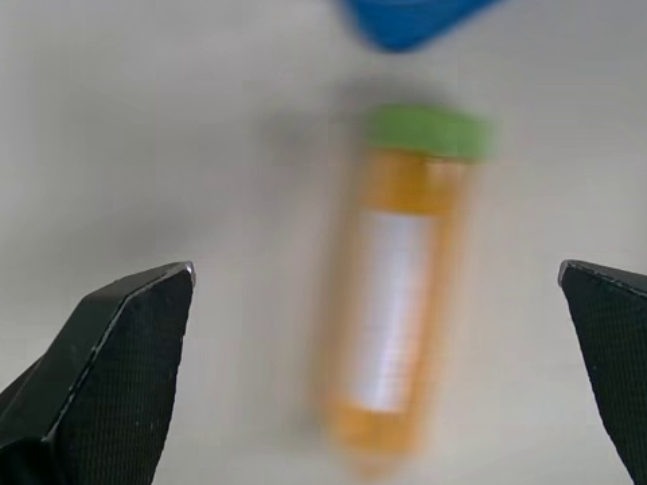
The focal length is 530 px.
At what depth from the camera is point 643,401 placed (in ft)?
0.248

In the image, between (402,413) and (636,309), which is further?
(402,413)

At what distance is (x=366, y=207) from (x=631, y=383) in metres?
0.101

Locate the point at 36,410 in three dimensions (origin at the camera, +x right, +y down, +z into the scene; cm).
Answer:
(-3.2, 1.9, 5.9)

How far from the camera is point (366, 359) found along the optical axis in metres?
0.173

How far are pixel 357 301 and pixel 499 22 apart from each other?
0.099 metres

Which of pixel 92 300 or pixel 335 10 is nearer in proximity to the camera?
pixel 92 300

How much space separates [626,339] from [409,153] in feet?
0.321

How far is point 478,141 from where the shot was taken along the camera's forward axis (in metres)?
0.164

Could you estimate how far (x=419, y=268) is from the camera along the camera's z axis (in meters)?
0.168

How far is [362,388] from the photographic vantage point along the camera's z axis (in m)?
0.174

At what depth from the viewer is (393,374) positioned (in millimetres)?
172

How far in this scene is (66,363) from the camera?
0.210ft

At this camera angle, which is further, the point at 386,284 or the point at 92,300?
the point at 386,284

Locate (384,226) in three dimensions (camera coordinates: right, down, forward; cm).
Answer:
(1.9, -0.5, 16.9)

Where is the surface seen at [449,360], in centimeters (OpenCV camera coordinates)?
(4.0, 3.7, 16.8)

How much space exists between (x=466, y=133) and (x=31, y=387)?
13.9cm

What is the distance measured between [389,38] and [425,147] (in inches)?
1.42

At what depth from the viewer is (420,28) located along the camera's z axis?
164 mm

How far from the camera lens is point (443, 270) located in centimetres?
16.6
